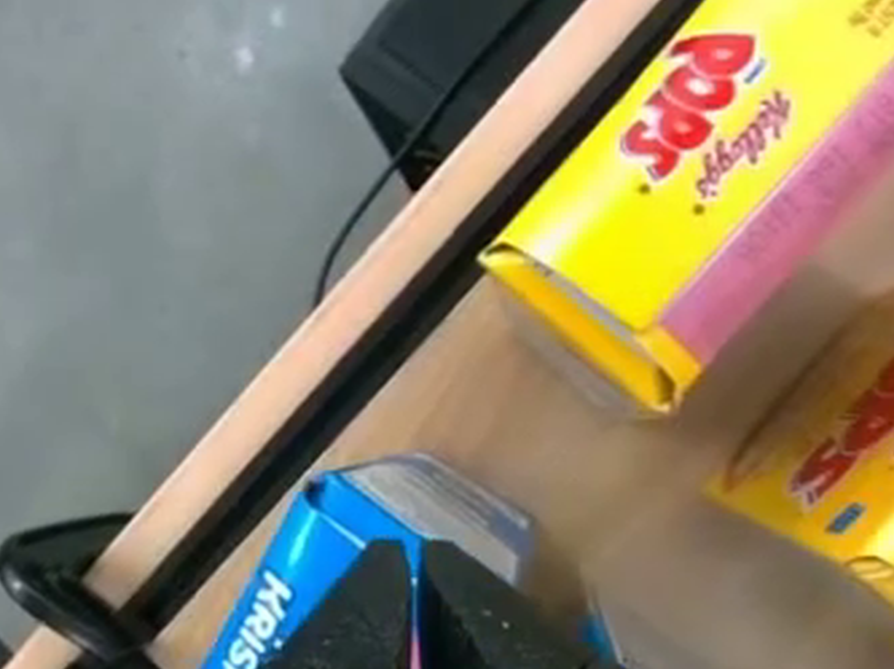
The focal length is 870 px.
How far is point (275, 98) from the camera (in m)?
1.19
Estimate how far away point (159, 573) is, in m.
0.32
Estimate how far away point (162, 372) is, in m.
1.24
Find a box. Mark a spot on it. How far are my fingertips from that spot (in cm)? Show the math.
Where the fingertips would meet: at (413, 576), depth ≈ 11.0 cm
Box: at (828, 49), depth ≈ 12.5 cm
Ahead = object depth - fingertip depth = 12.5 - 11.0 = 1.5 cm
Right of the fingertips ≈ 6.2 cm
Down from the fingertips ≈ -7.4 cm
Distance = sqrt(ahead^2 + right^2 + down^2) = sqrt(1.5^2 + 6.2^2 + (-7.4)^2) = 9.8 cm
